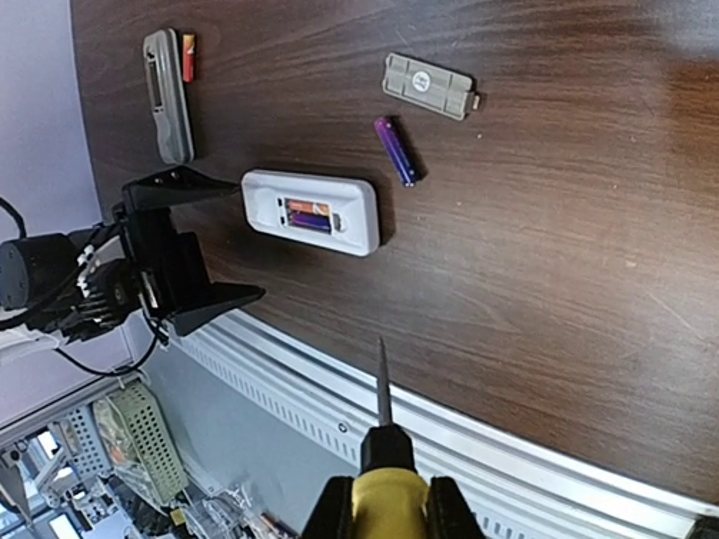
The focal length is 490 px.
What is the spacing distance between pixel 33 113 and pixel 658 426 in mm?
851

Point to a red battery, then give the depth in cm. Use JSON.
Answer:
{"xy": [189, 56], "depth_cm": 38.6}

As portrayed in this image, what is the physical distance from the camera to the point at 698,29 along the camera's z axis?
15.1 centimetres

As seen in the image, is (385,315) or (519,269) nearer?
(519,269)

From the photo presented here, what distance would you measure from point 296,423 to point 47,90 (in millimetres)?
624

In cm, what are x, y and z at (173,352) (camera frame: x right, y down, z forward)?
(-28.0, 12.7, 69.0)

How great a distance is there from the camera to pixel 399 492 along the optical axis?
0.278 ft

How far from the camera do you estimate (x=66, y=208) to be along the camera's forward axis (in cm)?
70.3

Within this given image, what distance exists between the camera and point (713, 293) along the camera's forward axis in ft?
0.62

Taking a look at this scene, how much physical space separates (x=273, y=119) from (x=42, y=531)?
485.4 centimetres

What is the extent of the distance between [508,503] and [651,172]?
0.881 ft

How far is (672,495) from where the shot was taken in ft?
0.78

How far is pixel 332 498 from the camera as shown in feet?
0.27

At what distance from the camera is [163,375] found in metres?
0.78

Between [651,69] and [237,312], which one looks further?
[237,312]

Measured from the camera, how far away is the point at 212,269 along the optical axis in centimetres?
50.4

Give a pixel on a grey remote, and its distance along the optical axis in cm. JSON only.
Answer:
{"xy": [166, 95], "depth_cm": 41.1}

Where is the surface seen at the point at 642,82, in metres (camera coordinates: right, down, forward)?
(0.125, -0.082, 0.178)

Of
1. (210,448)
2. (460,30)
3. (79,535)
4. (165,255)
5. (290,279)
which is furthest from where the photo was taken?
(79,535)
